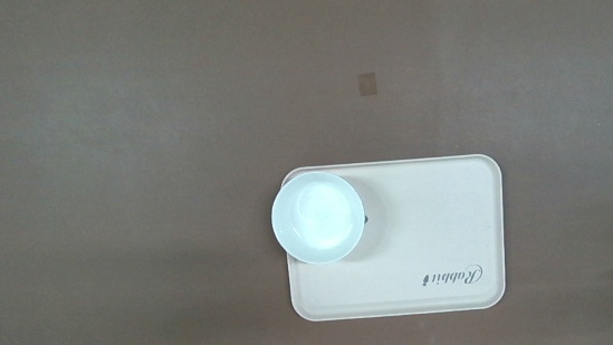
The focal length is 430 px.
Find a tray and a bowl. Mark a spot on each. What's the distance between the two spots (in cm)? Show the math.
Tray: pixel (447, 232), depth ≈ 61.2 cm
Bowl: pixel (321, 217), depth ≈ 59.2 cm
Gap in the image plane ≈ 17.8 cm
Depth gap = 61.2 − 59.2 = 2.0 cm
Distance = √(gap in the image plane² + depth gap²) = √(17.8² + 2.0²) = 17.9 cm
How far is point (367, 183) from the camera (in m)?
0.604
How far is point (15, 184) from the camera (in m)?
0.602
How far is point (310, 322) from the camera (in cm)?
62.9
